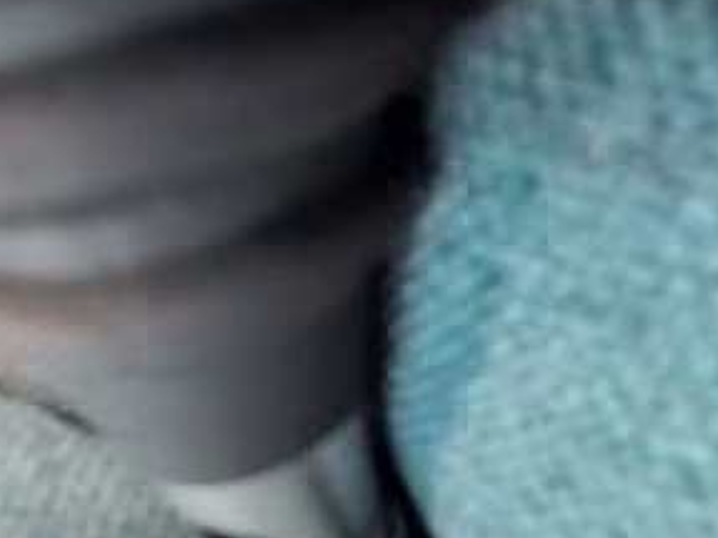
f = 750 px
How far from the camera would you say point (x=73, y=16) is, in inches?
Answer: 2.1 inches.
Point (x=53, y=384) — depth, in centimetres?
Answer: 6.9 centimetres.
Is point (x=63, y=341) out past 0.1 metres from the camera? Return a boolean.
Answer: False
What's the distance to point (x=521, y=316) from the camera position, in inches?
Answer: 2.4 inches.
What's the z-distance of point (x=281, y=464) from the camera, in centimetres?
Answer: 7.3 centimetres.
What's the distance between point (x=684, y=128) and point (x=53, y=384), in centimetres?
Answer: 5.6 centimetres.
